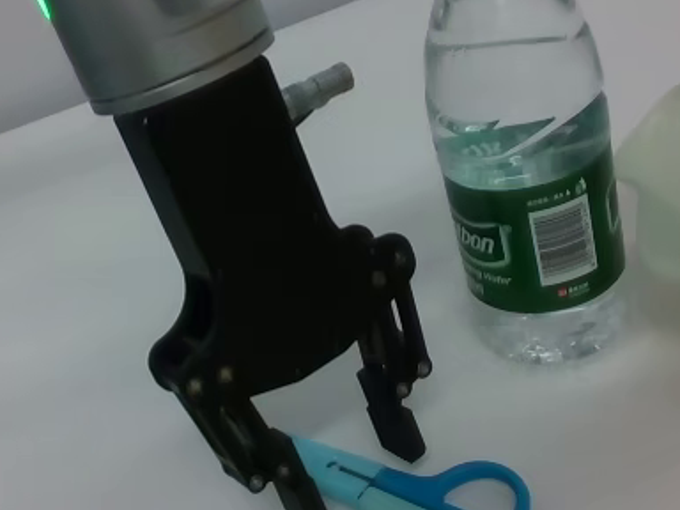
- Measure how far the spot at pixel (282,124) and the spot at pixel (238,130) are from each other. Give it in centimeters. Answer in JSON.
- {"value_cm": 1.3}
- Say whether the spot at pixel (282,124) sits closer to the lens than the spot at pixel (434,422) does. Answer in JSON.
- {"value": true}
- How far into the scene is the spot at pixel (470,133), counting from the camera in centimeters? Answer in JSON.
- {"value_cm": 36.0}
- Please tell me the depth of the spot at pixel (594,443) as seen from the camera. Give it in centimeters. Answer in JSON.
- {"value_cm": 36.8}
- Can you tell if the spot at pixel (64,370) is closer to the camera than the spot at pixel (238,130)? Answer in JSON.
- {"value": false}
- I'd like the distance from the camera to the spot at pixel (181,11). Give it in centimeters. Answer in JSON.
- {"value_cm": 25.0}
